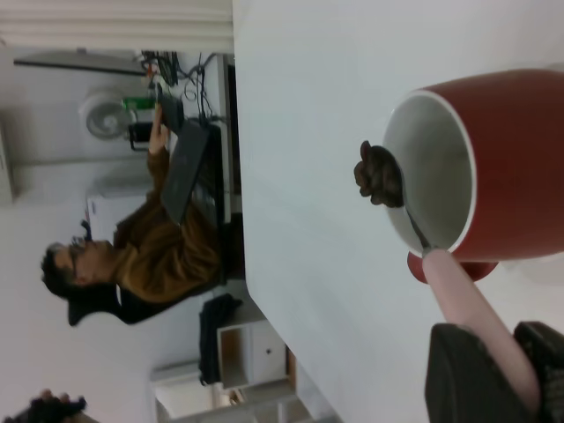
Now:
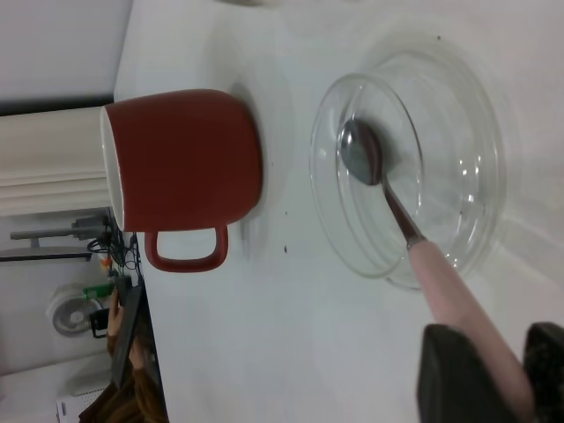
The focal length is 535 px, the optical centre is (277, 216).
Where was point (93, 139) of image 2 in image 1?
out of view
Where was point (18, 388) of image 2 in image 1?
[49, 179]
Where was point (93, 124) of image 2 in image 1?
out of view
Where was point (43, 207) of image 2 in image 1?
[139, 46]
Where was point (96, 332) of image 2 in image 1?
[134, 144]
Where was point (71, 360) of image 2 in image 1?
[101, 162]
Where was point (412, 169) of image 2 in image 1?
out of view
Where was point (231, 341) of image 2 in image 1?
[420, 312]
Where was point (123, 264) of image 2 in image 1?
[174, 87]
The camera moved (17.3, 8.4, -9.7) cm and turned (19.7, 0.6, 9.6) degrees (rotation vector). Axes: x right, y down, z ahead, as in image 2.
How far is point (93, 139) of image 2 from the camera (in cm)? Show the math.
Same point in image 1: out of view, so can't triangulate
Depth by eye: about 94.6 cm
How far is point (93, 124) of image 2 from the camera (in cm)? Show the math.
Same point in image 1: out of view, so can't triangulate
Depth by eye: about 95.2 cm
